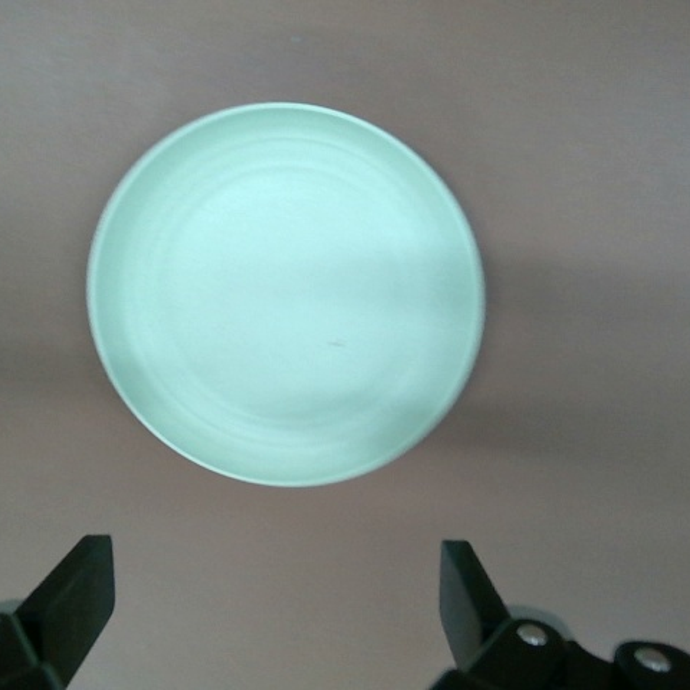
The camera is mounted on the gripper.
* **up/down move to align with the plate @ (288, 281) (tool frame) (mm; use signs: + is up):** 79
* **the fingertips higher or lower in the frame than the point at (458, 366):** lower
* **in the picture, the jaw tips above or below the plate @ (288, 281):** below
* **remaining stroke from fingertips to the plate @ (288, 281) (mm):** 182
